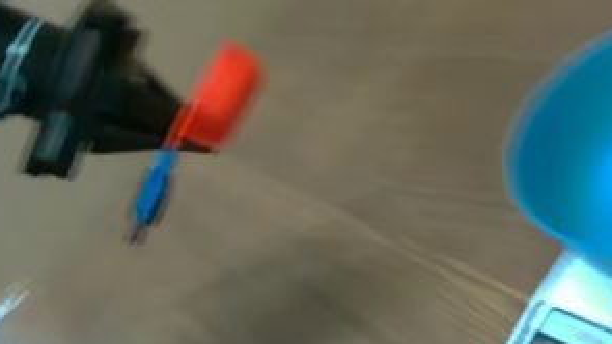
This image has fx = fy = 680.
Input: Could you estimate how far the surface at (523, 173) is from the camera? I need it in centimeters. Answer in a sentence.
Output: The surface at (523, 173) lies at roughly 37.7 cm from the camera.
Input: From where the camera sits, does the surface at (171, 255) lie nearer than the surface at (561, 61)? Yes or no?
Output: No
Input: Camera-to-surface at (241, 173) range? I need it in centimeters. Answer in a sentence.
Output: The surface at (241, 173) sits 80.5 cm from the camera.
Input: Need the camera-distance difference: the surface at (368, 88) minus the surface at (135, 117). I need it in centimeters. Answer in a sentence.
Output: With the surface at (135, 117) set to zero depth, the surface at (368, 88) sits at 38.9 cm.
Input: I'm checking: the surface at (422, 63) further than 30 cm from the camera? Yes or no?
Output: Yes
